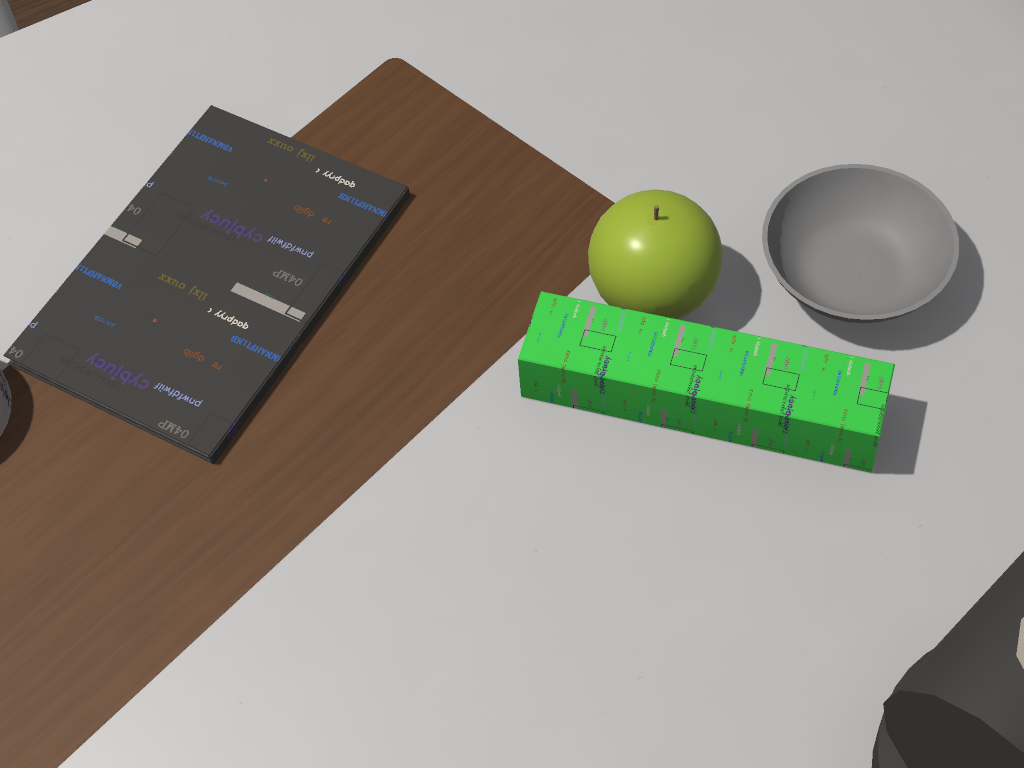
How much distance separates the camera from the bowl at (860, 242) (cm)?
104.1 cm.
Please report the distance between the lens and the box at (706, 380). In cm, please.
95.3 cm.
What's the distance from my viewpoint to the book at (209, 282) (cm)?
104.2 cm.
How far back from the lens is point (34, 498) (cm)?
98.0 cm.
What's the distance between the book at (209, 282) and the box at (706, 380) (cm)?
30.0 cm.
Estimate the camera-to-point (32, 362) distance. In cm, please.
101.8 cm.
